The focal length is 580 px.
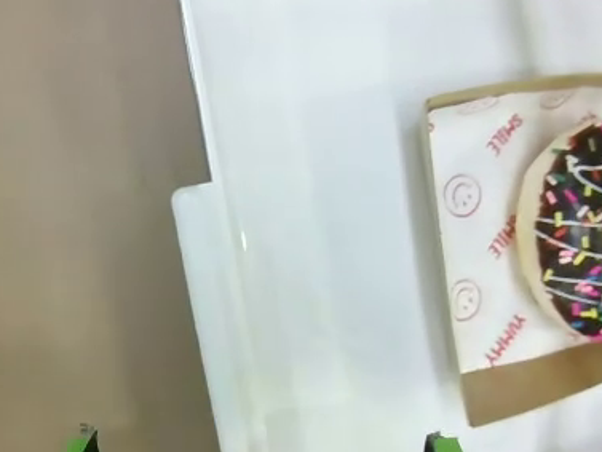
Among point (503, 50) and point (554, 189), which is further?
point (503, 50)

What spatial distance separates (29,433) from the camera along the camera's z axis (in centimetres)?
22.0

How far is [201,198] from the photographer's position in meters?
0.201

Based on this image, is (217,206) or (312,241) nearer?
(217,206)

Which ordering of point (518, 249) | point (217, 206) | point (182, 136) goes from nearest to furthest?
point (217, 206) → point (182, 136) → point (518, 249)

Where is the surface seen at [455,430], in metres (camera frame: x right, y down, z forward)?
(0.074, 0.093, 0.251)

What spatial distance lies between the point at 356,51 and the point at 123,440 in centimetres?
19.1

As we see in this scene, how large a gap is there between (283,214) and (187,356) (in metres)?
0.071

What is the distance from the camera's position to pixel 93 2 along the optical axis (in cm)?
21.2

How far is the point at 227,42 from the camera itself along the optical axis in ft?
0.712

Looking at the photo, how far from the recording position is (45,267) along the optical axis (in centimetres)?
21.7

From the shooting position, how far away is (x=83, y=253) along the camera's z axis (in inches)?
8.64

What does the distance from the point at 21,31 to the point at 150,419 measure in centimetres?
17.2

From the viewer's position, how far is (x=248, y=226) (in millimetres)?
223

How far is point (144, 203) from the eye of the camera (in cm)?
22.3

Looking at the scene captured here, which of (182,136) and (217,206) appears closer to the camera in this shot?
(217,206)

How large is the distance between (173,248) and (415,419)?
0.130 m

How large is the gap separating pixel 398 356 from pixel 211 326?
0.085 meters

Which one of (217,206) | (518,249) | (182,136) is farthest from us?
(518,249)

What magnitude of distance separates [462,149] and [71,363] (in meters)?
0.187

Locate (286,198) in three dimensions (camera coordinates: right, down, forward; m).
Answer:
(-0.005, -0.011, 0.226)

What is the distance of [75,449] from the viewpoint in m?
0.120

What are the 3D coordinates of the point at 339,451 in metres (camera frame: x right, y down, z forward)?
(0.018, 0.098, 0.240)
